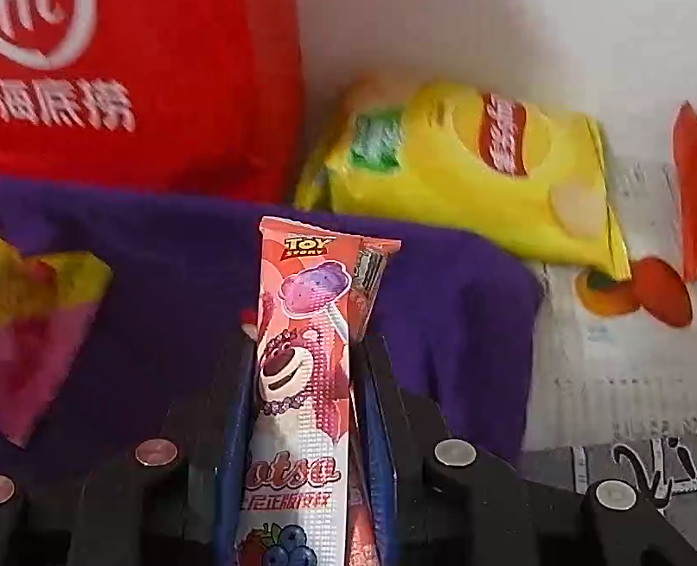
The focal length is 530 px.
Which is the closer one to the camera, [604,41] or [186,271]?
[186,271]

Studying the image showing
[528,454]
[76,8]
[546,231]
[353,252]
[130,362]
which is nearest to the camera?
[353,252]

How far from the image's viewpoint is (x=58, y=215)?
0.903 feet

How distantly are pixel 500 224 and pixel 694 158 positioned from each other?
165 millimetres

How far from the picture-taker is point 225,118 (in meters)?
0.23

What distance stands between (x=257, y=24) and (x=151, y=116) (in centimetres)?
7.1

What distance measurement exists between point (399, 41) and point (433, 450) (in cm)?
29.2

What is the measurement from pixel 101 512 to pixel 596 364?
25.1cm

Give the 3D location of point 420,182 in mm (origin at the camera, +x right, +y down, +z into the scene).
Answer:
(38, -51, 271)

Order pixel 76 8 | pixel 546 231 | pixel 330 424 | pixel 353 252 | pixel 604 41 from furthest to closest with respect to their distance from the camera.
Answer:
pixel 604 41
pixel 546 231
pixel 76 8
pixel 353 252
pixel 330 424

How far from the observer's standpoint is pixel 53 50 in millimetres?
204

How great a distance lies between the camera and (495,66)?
0.32 metres

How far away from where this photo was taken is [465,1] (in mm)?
287

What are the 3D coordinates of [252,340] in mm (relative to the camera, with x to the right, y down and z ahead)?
(-20, 12, 112)

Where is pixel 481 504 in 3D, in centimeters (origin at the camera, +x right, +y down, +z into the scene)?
(2.0, 3.3, 7.2)

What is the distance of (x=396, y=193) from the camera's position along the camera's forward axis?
10.61 inches

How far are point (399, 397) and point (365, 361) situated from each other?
0.01 meters

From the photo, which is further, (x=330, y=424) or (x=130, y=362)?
(x=130, y=362)

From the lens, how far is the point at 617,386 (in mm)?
248

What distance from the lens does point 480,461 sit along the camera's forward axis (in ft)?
0.27

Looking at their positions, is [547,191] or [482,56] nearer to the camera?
[547,191]

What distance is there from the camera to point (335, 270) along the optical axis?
0.12 m

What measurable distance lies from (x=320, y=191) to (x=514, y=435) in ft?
0.51
